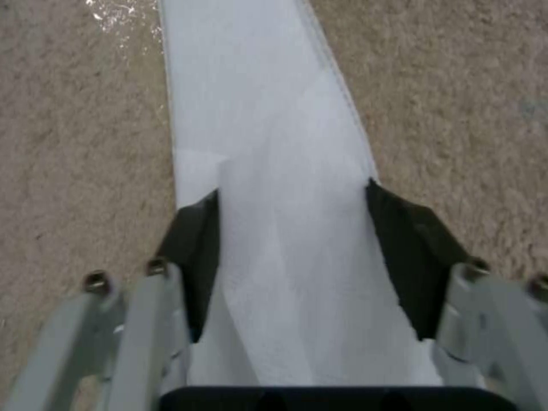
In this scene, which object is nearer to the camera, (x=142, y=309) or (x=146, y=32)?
(x=142, y=309)

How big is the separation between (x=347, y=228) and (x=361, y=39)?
0.258 feet

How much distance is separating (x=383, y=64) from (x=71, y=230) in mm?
175

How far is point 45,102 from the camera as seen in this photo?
17.3 centimetres

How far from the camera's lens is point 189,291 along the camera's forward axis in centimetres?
8.4

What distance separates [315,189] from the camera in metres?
0.14

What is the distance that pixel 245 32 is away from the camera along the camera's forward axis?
6.51 inches

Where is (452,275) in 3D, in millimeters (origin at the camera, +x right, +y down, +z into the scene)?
(48, 14, 75)

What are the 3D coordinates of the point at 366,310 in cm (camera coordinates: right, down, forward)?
(3.9, 3.4, 11.9)

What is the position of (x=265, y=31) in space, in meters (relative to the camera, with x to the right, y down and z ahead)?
(-0.005, -0.076, 0.162)

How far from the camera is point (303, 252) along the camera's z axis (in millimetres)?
129

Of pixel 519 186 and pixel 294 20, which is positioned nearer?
pixel 519 186

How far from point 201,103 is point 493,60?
0.495 feet

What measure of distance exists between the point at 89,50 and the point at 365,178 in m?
0.18

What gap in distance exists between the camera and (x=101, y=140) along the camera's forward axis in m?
0.16

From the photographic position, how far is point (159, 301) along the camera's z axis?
0.07 meters

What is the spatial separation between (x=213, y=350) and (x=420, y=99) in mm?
133

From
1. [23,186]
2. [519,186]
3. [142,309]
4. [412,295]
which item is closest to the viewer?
[142,309]

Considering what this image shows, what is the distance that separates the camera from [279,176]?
139 millimetres

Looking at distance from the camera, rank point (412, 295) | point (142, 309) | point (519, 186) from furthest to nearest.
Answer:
point (519, 186) → point (412, 295) → point (142, 309)

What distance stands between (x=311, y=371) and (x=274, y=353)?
0.65 inches

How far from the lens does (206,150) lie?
0.15m

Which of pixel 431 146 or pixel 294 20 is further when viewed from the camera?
pixel 294 20
